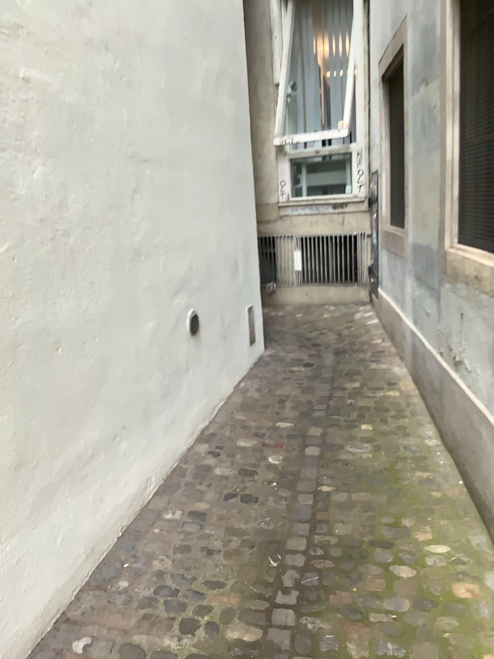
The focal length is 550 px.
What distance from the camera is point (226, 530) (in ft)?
8.03

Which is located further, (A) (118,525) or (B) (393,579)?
(A) (118,525)

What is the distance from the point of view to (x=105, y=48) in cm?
236

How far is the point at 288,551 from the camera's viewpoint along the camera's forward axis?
7.57ft

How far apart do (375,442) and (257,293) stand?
1.95 metres

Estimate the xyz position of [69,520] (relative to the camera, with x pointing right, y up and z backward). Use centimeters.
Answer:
(-68, -76, -213)

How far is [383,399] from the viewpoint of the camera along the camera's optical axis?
3605 millimetres

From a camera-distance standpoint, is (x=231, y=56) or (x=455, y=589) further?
(x=231, y=56)

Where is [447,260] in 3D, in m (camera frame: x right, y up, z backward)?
(0.99, 0.31, -2.72)

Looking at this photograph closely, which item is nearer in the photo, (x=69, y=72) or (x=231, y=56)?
(x=69, y=72)

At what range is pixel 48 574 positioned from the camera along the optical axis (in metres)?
2.00

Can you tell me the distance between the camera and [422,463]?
2840 millimetres

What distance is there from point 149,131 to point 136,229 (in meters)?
0.52

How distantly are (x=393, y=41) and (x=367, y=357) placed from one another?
238cm

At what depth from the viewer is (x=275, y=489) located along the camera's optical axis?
2732mm

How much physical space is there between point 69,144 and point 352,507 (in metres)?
1.98

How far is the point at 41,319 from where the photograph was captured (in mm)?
1968

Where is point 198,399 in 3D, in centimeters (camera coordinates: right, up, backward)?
(-29, -47, -336)

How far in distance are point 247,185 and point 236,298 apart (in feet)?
3.14

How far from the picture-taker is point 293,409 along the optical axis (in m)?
3.57

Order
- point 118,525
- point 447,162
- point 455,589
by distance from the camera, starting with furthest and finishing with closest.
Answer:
point 447,162 → point 118,525 → point 455,589

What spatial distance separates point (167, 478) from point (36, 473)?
1021 millimetres

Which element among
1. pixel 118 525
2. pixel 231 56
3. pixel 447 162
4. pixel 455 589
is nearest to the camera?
pixel 455 589
